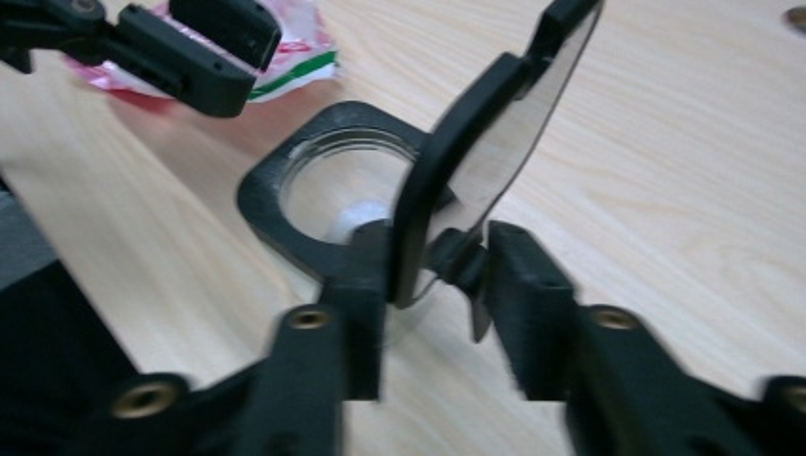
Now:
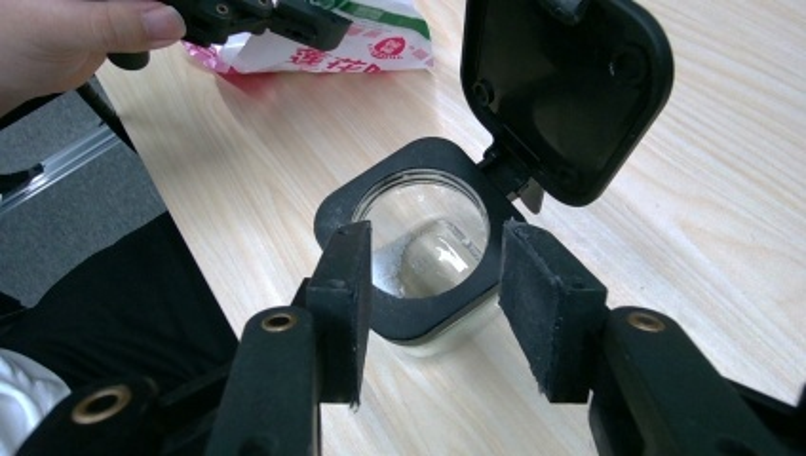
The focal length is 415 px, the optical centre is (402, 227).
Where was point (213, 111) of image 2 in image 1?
[105, 130]
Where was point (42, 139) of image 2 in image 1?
out of view
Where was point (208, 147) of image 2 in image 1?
[98, 165]
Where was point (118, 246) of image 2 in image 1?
out of view
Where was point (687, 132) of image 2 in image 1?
[578, 118]
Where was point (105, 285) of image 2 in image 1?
out of view
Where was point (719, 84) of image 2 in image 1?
[596, 80]
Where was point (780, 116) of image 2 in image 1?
[647, 102]
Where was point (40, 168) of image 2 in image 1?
out of view
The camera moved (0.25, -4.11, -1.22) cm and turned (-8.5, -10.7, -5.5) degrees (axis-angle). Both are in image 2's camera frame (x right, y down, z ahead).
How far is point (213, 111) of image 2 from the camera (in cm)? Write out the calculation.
In image 1: (105, 130)
Lens distortion: small
Corrected for the turn = (105, 130) rotated by (8.5, 10.7, 5.5) degrees = (211, 53)
Shift in y = 53 - 111 = -58 px
Pixels from centre = 53 - 227 = -174 px
Depth = (focal length × move down - pixels from centre × move ahead) / shift = (415 × (-4.11) - (-174) × (-1.22)) / (-58) = (-1705.65 - 212.28) / (-58) = -1917.93 / (-58) = 33.1 cm
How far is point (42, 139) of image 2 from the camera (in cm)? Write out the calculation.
In image 1: out of view, so can't triangulate
Depth by eye ≈ 125.8 cm
